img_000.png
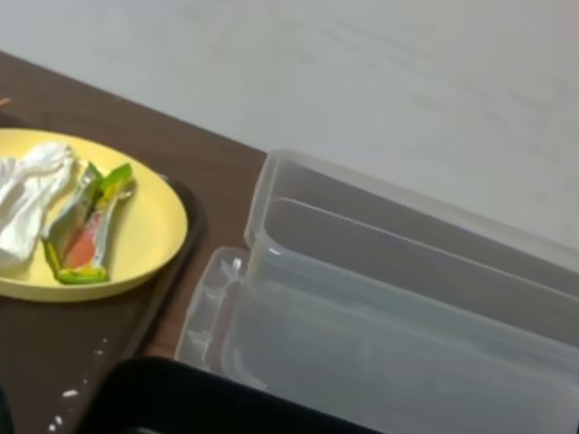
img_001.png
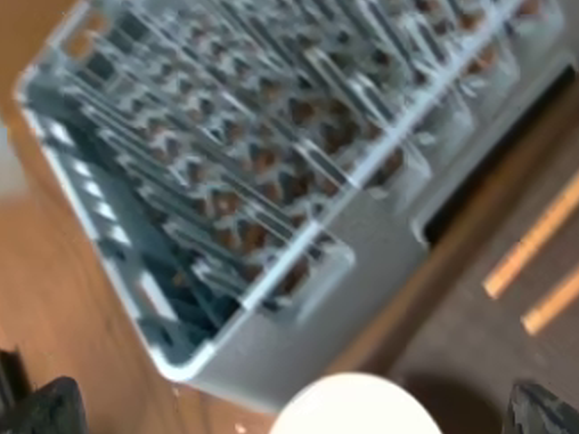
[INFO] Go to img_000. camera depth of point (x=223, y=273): 16.2 in
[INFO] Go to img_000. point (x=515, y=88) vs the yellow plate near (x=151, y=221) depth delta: 5.9 in
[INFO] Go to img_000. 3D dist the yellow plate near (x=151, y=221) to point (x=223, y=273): 2.5 in
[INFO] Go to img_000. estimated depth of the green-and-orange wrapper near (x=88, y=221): 15.3 in
